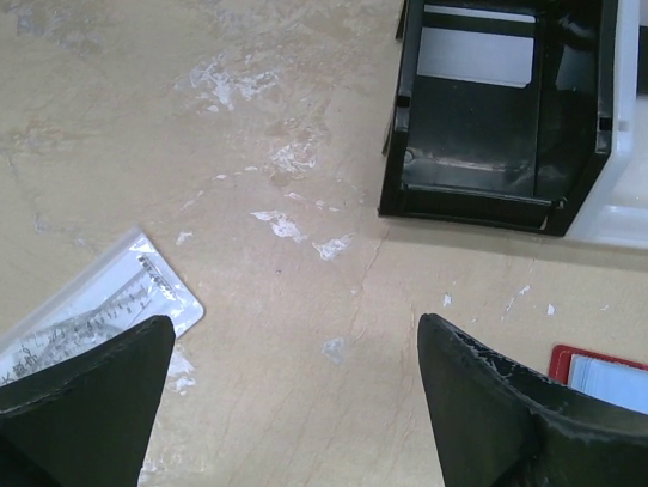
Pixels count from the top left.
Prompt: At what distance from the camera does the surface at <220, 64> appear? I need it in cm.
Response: ~35.2 cm.

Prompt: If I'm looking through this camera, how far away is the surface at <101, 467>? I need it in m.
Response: ~0.096 m.

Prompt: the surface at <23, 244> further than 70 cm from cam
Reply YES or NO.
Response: NO.

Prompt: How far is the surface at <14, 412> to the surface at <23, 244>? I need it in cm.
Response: ~31.8 cm.

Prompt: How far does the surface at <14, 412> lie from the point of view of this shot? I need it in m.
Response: ~0.071 m.

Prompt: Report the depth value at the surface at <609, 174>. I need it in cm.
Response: ~26.3 cm.

